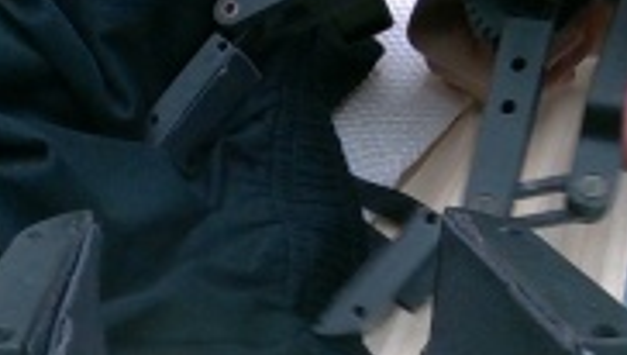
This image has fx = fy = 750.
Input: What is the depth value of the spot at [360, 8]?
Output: 23.8 cm.
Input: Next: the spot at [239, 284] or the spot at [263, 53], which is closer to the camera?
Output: The spot at [239, 284].
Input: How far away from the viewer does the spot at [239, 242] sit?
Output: 18.7 cm.
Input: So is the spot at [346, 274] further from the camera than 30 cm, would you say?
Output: No.
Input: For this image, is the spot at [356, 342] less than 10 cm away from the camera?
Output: No.
